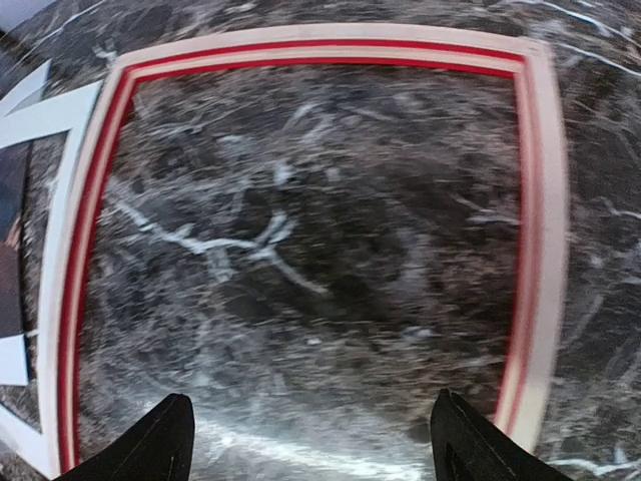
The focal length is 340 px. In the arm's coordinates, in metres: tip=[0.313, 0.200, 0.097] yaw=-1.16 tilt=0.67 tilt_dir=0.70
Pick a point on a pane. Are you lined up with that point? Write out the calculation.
Pane: pixel (303, 261)
Where the gripper would land, going straight down: (347, 366)
Offset right in the picture ≈ -0.025 m
Offset up in the picture ≈ 0.059 m
Picture right, in the arm's axes = (cos(yaw), sin(yaw)) = (cos(-1.16), sin(-1.16)) = (0.399, -0.917)
Picture up, in the arm's axes = (-sin(yaw), cos(yaw)) = (0.917, 0.399)
Move = offset right × picture right + offset up × picture up = -0.025 × (0.399, -0.917) + 0.059 × (0.917, 0.399) = (0.044, 0.046) m
New position = tip + move = (0.313, 0.200) + (0.044, 0.046) = (0.357, 0.246) m
Length of the move = √(0.044² + 0.046²) = 0.064 m
Lined up (within 0.02 m)? 0.064 ≥ 0.02, so no
